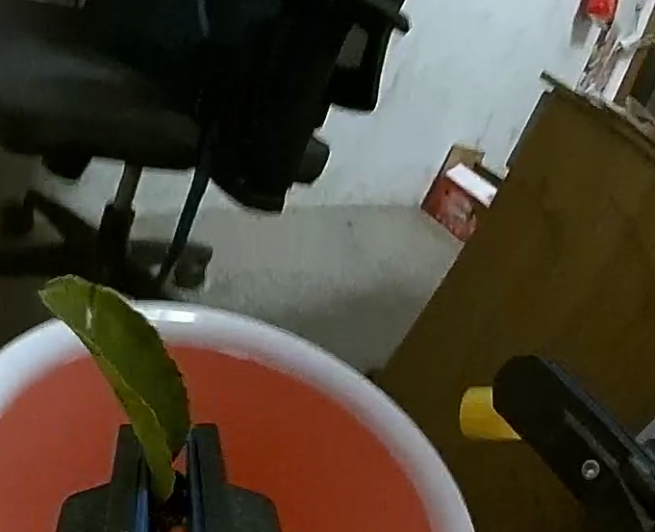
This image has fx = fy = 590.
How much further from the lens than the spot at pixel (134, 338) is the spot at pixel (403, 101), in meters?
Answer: about 1.809 metres
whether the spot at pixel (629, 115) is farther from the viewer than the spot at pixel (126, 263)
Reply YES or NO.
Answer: NO
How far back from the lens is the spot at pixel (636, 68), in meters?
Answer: about 3.274 metres
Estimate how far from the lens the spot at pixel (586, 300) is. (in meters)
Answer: about 0.772 metres
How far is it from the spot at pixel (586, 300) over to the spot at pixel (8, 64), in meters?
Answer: about 0.778 metres
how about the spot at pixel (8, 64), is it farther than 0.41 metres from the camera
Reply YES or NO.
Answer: YES
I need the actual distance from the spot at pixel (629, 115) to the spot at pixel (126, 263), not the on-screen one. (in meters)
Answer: about 0.785 metres
